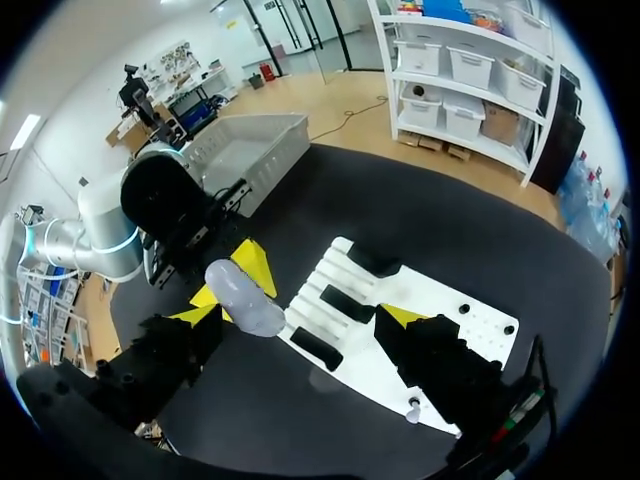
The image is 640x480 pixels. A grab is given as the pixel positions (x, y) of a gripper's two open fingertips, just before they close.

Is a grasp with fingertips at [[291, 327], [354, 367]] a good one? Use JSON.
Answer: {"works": true}

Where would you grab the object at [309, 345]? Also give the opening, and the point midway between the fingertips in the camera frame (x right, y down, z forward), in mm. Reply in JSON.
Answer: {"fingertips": [[309, 362], [330, 333]], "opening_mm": 42, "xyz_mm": [15, 129, 213]}

